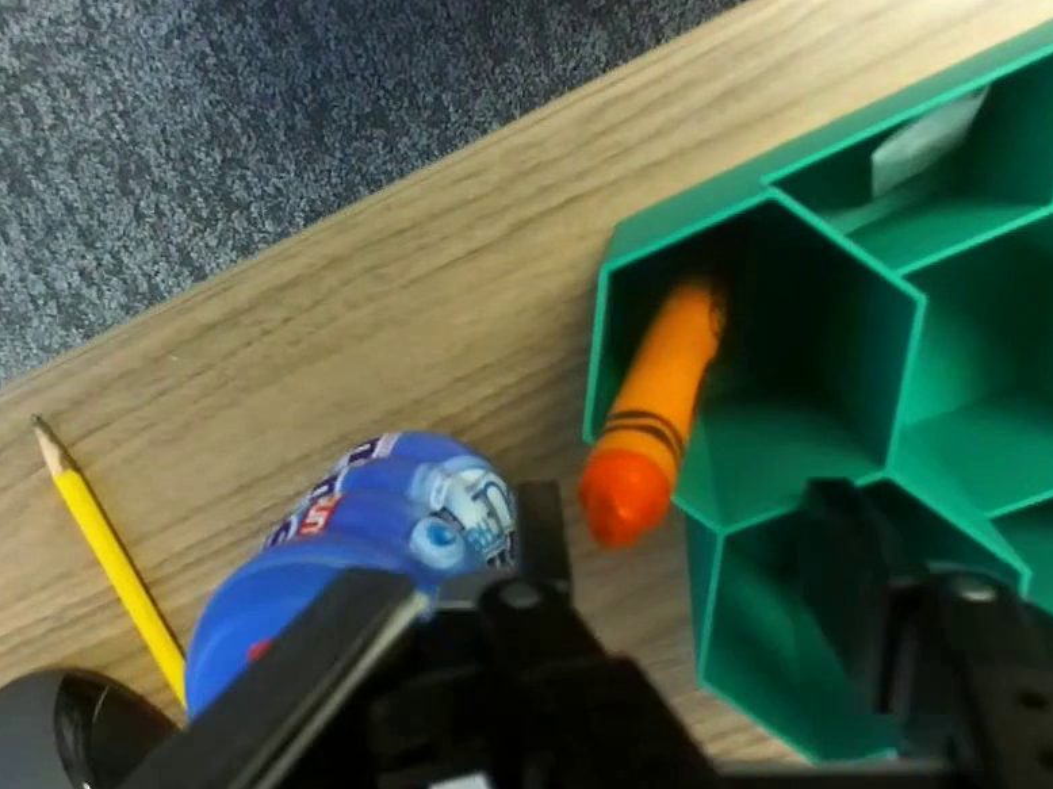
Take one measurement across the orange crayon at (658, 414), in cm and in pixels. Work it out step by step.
True span ≈ 1.4 cm
Edges: (614, 401), (691, 424)
Apparent span = √((691 − 614)² + (424 − 401)²) = 80 px
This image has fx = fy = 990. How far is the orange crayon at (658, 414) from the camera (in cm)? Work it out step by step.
Depth = focal length × true span ÷ apparent span = 990 × 1.4 ÷ 80 = 17.3 cm
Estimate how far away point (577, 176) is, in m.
0.250
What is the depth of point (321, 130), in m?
1.006
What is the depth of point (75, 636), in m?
0.313
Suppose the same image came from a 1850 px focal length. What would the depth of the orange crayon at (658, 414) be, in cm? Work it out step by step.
Depth = focal length × true span ÷ apparent span = 1850 × 1.4 ÷ 80 = 32.4 cm
